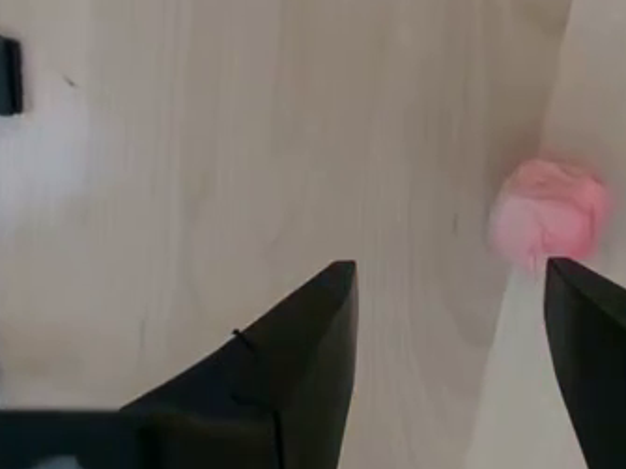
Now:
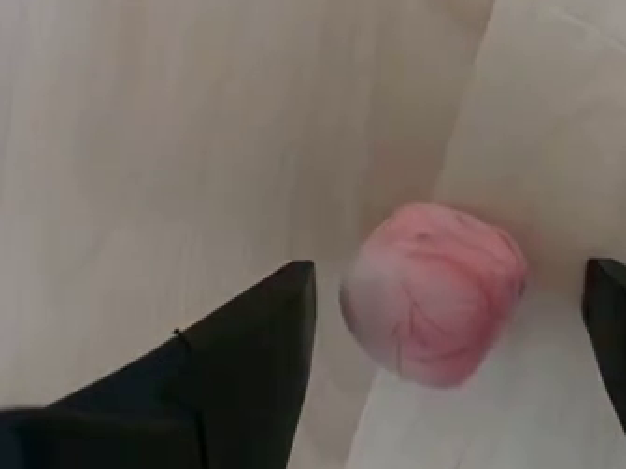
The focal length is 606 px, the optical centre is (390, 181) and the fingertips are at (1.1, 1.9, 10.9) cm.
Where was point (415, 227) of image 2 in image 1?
[534, 177]
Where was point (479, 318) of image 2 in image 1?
[585, 233]
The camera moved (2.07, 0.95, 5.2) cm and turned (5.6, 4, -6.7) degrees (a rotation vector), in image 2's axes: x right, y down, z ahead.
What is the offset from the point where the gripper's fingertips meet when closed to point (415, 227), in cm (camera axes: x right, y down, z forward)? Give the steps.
Match in image 1: (534, 177)
Lens distortion: small
Without the rotation = (534, 177) rotated by (-5.6, -4, 6.7) degrees = (487, 250)
Parallax in x = 487 - 415 = 72 px
Pixels from centre = 487 - 390 = 97 px
Depth = (focal length × move right - pixels from centre × move ahead) / parallax = (606 × 2.07 - 97 × 5.2) / 72 = (1254.42 - 504.4) / 72 = 750.02 / 72 = 10.4 cm
Right of the camera = (x - centre x) × depth / focal length = (415 - 390) × 10.4 / 606 = 0.4 cm
Down from the camera = (y - centre y) × depth / focal length = (227 - 181) × 10.4 / 606 = 0.8 cm
Offset = (right, down, depth) - fingertips = (0.4, 0.8, 10.4) - (1.1, 1.9, 10.9) = (-0.7, -1.1, -0.5) cm
Would the fingertips close on that exact spot? maybe
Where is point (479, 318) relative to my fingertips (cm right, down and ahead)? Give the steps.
Match in image 1: (585, 233)
Lens distortion: small
Without the rotation = (585, 233) rotated by (-5.6, -4, 6.7) degrees = (531, 312)
Parallax in x = 531 - 479 = 52 px
Pixels from centre = 531 - 390 = 141 px
Depth = (focal length × move right - pixels from centre × move ahead) / parallax = (606 × 2.07 - 141 × 5.2) / 52 = (1254.42 - 733.2) / 52 = 521.22 / 52 = 10.0 cm
Right of the camera = (x - centre x) × depth / focal length = (479 - 390) × 10.0 / 606 = 1.5 cm
Down from the camera = (y - centre y) × depth / focal length = (318 - 181) × 10.0 / 606 = 2.3 cm
Offset = (right, down, depth) - fingertips = (1.5, 2.3, 10.0) - (1.1, 1.9, 10.9) = (0.4, 0.4, -0.9) cm
Would the fingertips close on that exact spot? yes
